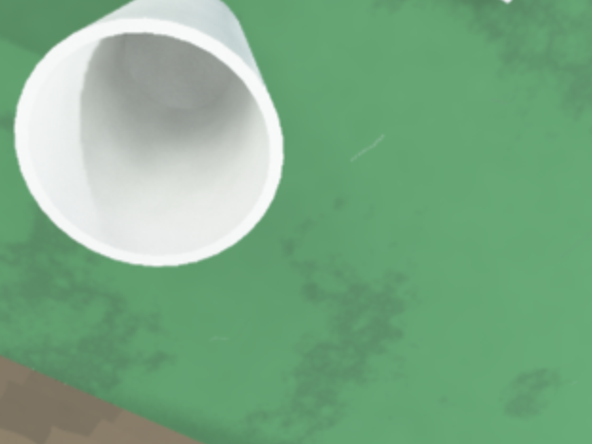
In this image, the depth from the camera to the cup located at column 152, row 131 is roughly 256 millimeters.
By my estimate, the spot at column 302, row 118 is 285 millimeters from the camera.
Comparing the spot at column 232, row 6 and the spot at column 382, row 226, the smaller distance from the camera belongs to the spot at column 232, row 6.
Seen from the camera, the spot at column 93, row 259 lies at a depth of 309 millimeters.
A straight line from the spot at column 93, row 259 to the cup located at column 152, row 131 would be 80 millimeters long.
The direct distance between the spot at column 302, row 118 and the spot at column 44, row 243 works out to 120 millimeters.
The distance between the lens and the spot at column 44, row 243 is 305 millimeters.
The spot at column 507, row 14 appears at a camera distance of 270 millimeters.
